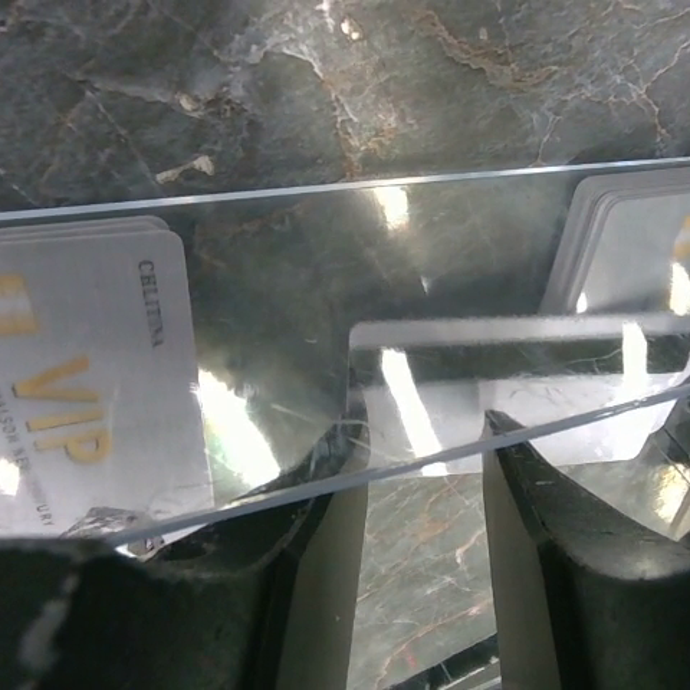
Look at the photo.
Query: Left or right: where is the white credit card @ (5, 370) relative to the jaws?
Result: left
